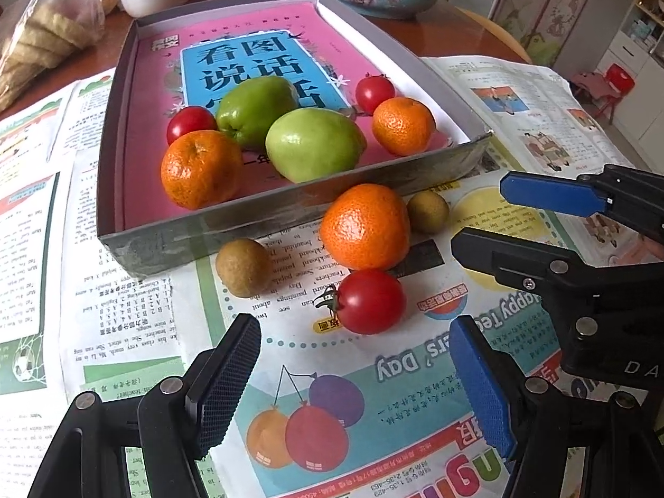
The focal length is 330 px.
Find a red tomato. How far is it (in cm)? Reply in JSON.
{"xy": [370, 301], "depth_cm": 13.3}
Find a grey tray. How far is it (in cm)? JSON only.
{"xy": [280, 210], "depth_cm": 14.9}
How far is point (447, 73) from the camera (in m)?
0.312
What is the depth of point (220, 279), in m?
0.150
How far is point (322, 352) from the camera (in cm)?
13.9
